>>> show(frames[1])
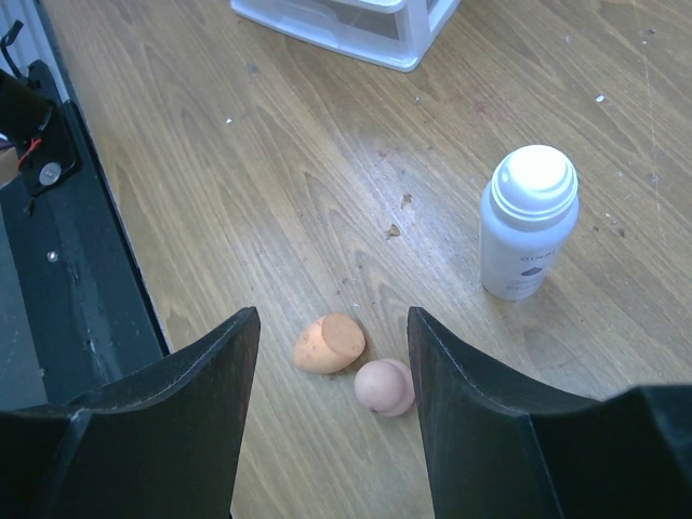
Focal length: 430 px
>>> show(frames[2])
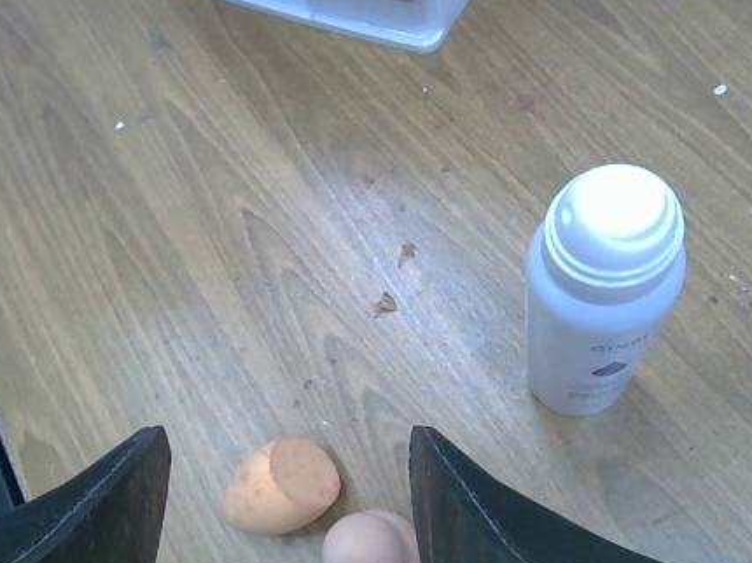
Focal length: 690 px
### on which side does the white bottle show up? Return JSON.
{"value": "right"}

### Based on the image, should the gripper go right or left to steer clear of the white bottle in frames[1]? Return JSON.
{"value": "left"}

